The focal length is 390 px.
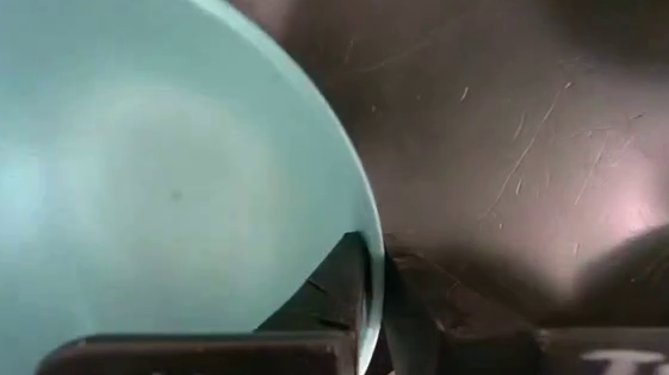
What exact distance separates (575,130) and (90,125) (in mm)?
191

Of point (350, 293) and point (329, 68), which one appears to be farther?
point (329, 68)

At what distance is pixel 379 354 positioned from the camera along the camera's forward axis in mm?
167

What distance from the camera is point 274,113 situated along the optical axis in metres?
0.119

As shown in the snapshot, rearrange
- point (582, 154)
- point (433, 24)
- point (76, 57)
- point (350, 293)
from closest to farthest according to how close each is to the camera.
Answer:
point (350, 293)
point (76, 57)
point (433, 24)
point (582, 154)

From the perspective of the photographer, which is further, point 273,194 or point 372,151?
point 372,151

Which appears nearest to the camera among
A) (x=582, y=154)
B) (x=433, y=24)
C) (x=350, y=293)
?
(x=350, y=293)

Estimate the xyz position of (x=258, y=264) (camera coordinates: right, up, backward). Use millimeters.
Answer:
(-27, -27, -138)

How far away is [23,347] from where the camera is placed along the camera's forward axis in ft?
0.438

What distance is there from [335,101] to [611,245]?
154 millimetres

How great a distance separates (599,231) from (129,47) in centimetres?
21.2

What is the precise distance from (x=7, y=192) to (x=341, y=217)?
4.43 inches

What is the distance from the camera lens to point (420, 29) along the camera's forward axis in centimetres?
15.1

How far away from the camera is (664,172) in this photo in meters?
0.179

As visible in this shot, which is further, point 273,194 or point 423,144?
point 423,144

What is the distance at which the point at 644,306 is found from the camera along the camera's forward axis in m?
0.201

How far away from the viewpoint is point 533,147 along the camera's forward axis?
17.0 cm

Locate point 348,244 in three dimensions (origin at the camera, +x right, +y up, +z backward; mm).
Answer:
(4, -14, -96)

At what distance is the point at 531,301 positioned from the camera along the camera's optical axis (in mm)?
194

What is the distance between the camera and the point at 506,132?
0.167 m

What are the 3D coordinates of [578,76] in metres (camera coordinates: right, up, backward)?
(0.104, 0.047, -0.162)

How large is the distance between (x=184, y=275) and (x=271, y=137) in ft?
0.203

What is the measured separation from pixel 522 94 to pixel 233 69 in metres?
0.120
